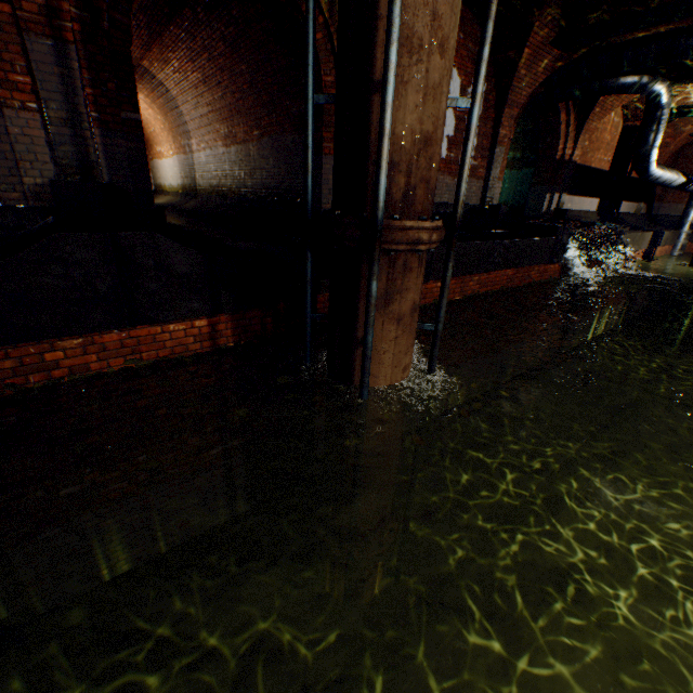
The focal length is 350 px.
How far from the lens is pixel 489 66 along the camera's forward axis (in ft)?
29.1

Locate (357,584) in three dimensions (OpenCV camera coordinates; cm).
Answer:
(17, 355, 518)

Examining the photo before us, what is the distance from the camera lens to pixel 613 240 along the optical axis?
1205 cm

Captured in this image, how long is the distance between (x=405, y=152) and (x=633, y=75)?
11.0 metres

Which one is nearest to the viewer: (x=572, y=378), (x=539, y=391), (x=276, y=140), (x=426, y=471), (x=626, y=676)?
(x=626, y=676)

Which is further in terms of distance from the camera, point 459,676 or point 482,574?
point 482,574

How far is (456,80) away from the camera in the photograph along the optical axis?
27.4 feet

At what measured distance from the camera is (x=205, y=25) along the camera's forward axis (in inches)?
340

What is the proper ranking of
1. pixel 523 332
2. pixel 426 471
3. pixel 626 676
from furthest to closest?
pixel 523 332 → pixel 426 471 → pixel 626 676

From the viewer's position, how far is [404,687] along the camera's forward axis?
463 cm

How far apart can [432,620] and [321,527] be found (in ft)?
7.59

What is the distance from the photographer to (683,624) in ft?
18.4

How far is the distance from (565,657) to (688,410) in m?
10.5

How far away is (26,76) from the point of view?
4168mm

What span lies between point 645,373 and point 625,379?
61.4 inches

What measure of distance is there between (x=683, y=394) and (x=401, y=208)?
14.7m

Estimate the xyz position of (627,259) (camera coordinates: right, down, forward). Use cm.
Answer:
(1138, -353, 1403)

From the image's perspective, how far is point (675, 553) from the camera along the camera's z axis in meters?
6.78

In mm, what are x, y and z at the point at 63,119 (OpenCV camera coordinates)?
(-3610, -2892, 4418)

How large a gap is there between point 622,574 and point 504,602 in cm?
251

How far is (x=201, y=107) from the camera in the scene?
12.5 meters

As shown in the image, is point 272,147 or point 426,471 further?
point 272,147

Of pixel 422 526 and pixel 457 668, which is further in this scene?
pixel 422 526
